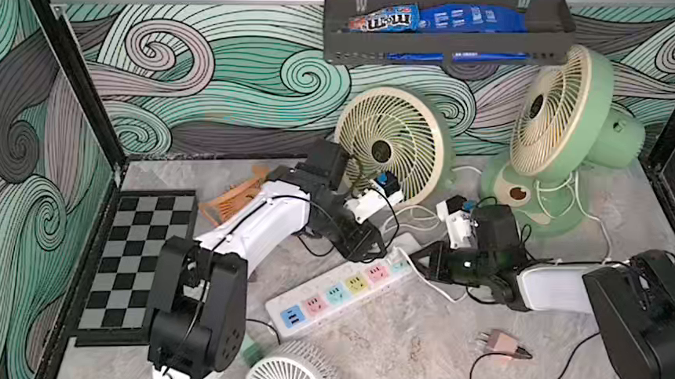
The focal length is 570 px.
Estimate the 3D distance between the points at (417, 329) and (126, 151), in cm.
75.5
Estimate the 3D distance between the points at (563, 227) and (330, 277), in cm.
46.1
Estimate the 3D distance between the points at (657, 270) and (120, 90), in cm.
101.3
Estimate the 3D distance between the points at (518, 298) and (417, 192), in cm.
34.1
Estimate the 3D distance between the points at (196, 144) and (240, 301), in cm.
74.4
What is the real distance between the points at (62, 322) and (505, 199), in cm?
86.1
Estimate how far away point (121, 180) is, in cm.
121.6
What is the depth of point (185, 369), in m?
0.60
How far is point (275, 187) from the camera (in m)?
0.74
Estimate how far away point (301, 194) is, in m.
0.73
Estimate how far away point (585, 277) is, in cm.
59.6
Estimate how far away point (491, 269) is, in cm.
83.3
